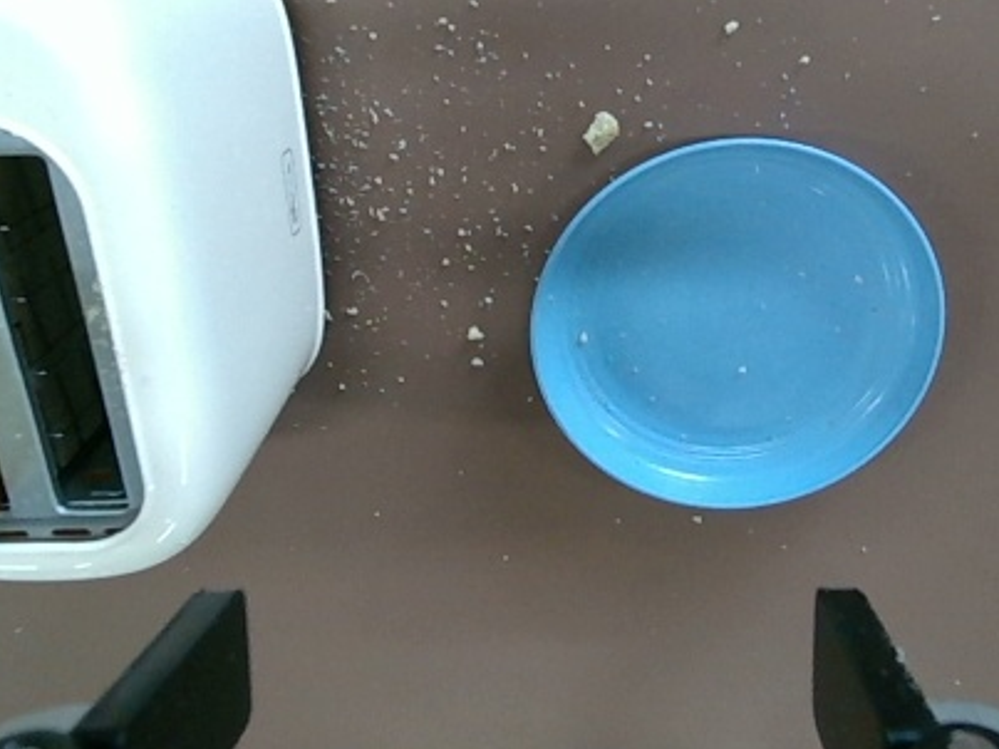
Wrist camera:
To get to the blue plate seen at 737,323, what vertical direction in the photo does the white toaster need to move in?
down
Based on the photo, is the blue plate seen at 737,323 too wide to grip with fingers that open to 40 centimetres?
no
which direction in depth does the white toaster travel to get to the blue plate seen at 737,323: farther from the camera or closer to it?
farther
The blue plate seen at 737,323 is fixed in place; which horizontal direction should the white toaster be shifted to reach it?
right
